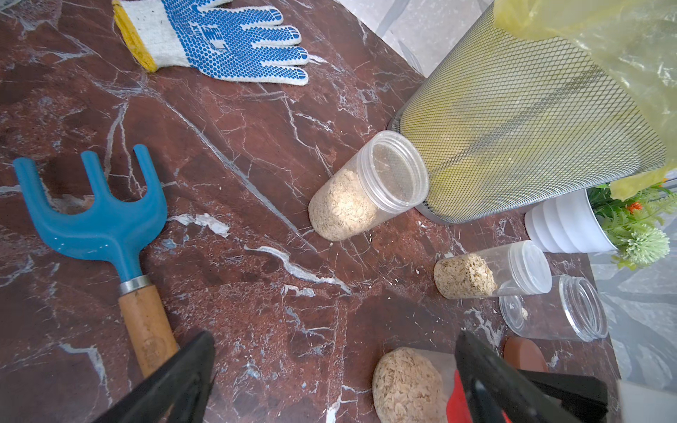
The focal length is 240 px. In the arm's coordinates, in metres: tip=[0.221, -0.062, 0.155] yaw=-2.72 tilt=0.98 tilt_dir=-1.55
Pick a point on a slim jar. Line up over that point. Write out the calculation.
Slim jar: pixel (508, 269)
Going straight down, the gripper lands at: (255, 330)
Gap right in the image: about 0.244 m
Gap up in the image: about 0.054 m
Image right, in the arm's axes = (cos(yaw), sin(yaw)) = (cos(-2.72), sin(-2.72)) = (-0.912, -0.409)
Image up, in the arm's axes = (-sin(yaw), cos(yaw)) = (0.409, -0.912)
Move = gap right * image right + gap up * image up = 0.244 * (-0.912, -0.409) + 0.054 * (0.409, -0.912) = (-0.200, -0.149) m
New position = tip + move = (0.221, -0.062) + (-0.200, -0.149) = (0.021, -0.211) m
Length of the move = sqrt((-0.200)^2 + (-0.149)^2) = 0.249 m
Lined up to begin with (within 0.02 m)? 0.249 >= 0.02, so no
